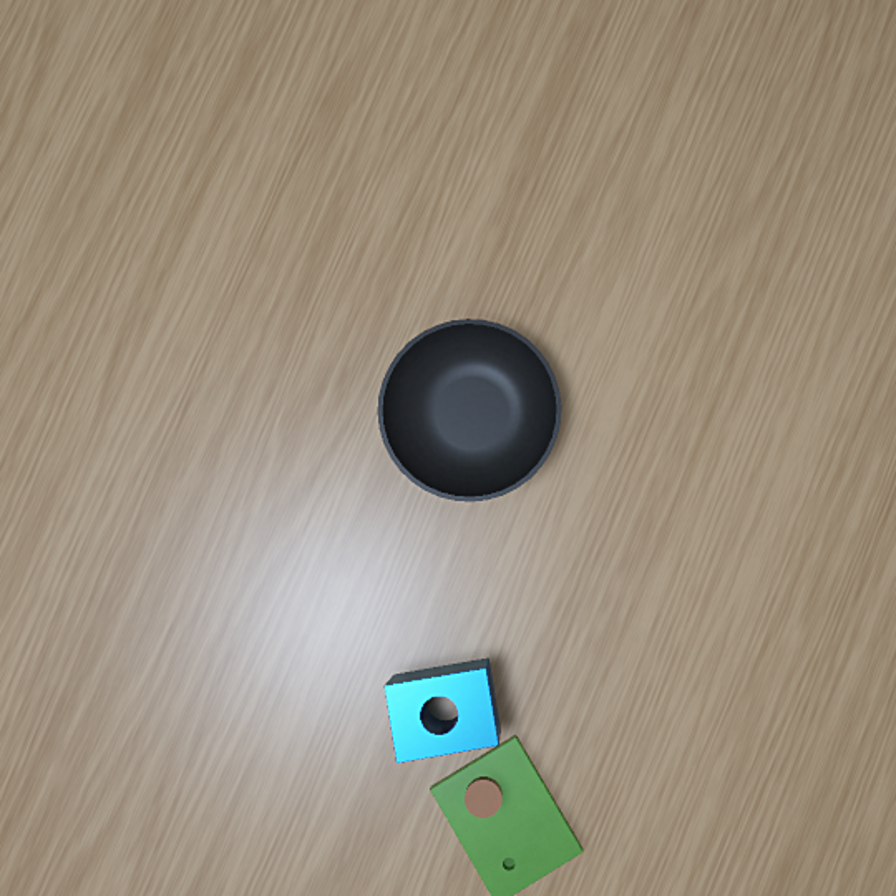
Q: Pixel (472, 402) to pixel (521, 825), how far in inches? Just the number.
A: 10
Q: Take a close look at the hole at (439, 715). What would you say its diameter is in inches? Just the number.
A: 1
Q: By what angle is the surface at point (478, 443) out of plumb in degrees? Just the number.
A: 90
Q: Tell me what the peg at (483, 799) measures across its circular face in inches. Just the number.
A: 1
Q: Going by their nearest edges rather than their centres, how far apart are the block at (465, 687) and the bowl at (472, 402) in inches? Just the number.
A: 4
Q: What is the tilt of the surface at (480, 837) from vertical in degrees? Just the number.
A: 90
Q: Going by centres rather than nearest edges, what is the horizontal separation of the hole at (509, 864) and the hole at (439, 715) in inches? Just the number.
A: 4
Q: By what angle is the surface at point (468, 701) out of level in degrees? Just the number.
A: 0
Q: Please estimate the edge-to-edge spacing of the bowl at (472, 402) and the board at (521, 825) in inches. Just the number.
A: 6
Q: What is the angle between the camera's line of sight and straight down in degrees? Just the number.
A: 6
